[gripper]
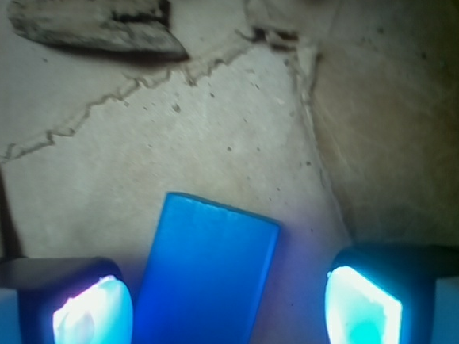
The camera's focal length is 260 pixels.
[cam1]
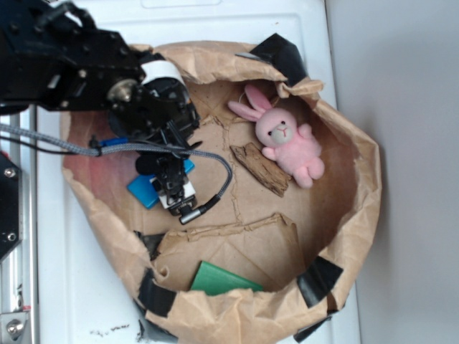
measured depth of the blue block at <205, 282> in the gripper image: 64 mm
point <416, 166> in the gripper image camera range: 68 mm
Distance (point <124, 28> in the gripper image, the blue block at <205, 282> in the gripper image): 72 mm
